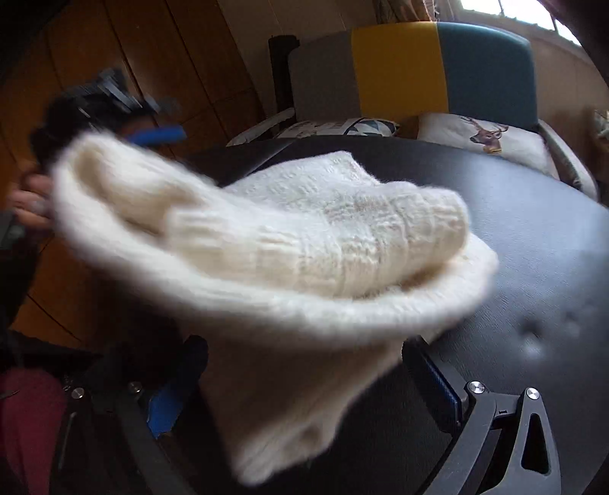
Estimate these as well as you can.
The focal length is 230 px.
Q: I'd like the distance from the camera to the spot at (197, 108). Answer in a sentence.
A: Measured from the camera, the spot at (197, 108) is 1.092 m away.
Q: Which is farther out, the spot at (406, 82) or the spot at (452, 419)? Answer in a sentence.
A: Of the spot at (406, 82) and the spot at (452, 419), the one with the larger depth is the spot at (406, 82).
Q: If you stretched a string from the spot at (201, 130) straight to the spot at (406, 82), how long would it be? Answer in a sentence.
A: The spot at (201, 130) and the spot at (406, 82) sit about 1.177 m from each other.
Q: How much distance separates the camera from the spot at (193, 107)? Answer in a sentence.
A: From the lens, the spot at (193, 107) is about 1.071 m away.
Q: What's the distance from my viewpoint to the spot at (160, 427)? Answer in a sentence.
A: Judging by eye, the spot at (160, 427) is 0.055 m from the camera.
Q: In this picture, how far from the camera is the spot at (196, 113)? Answer in a sentence.
A: In camera coordinates, the spot at (196, 113) has a depth of 1.102 m.
Q: Tell me the distance from the camera to the spot at (201, 130). Answer in a sentence.
A: The spot at (201, 130) lies at roughly 1.175 m from the camera.
Q: Using depth, how far is the spot at (452, 419) from the spot at (160, 427)? Answer in a sentence.
A: The spot at (452, 419) and the spot at (160, 427) are 0.102 m apart.
